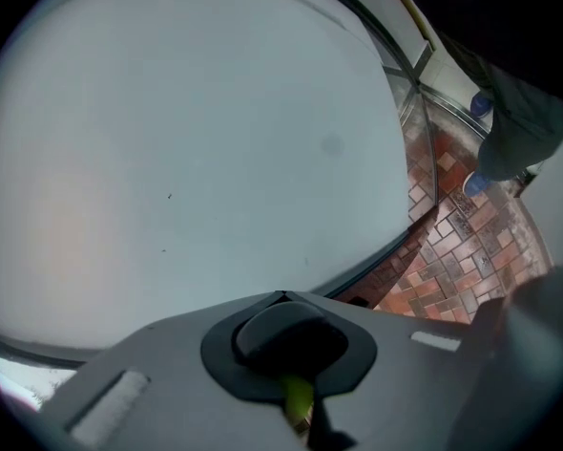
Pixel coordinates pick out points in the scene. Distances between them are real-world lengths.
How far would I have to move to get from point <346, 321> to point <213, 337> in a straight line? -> 6.9 centimeters.
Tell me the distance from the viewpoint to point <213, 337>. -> 5.6 centimeters.
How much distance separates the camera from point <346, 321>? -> 6.4 centimeters.
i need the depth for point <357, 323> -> 6.2 centimeters.
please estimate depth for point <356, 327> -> 6.0 centimeters.
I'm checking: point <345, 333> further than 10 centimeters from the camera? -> No.
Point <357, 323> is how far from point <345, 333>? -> 1.0 centimeters.
